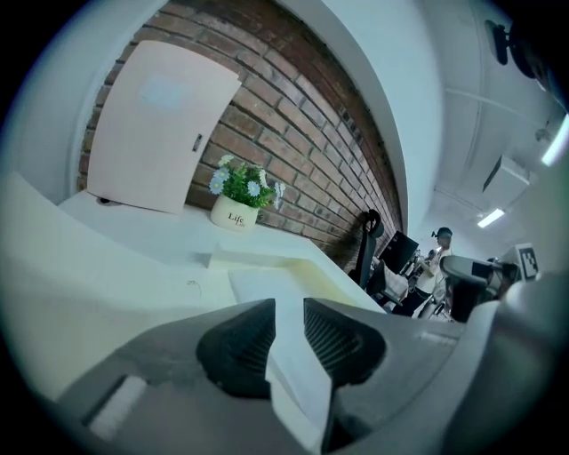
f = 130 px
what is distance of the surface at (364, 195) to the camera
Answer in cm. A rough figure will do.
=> Seen from the camera, the surface at (364, 195) lies at a depth of 76 cm.
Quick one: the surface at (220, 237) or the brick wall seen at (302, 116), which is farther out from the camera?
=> For the brick wall seen at (302, 116) versus the surface at (220, 237), the deeper object is the brick wall seen at (302, 116).
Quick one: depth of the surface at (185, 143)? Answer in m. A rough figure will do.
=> The range from the camera to the surface at (185, 143) is 0.19 m.
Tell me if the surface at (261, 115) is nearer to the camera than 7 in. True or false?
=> False
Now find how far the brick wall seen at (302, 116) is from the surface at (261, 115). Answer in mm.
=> From the surface at (261, 115) to the brick wall seen at (302, 116) it is 140 mm.
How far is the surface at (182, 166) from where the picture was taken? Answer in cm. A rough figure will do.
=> In this image, the depth of the surface at (182, 166) is roughly 21 cm.
